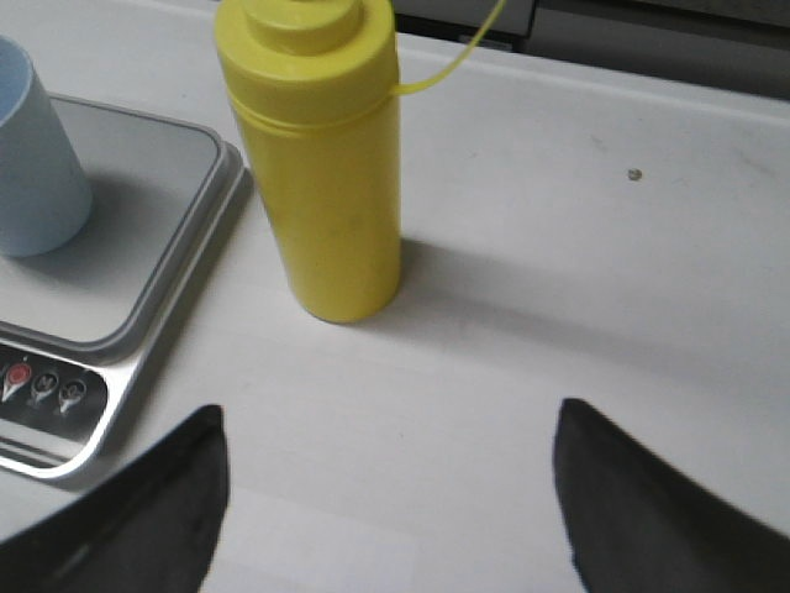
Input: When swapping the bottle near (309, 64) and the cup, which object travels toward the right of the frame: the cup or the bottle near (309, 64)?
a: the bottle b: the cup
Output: b
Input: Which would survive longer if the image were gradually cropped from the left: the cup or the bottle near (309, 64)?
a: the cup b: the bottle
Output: b
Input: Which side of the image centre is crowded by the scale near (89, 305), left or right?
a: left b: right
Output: a
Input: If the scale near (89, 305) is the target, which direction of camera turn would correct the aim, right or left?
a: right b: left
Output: b
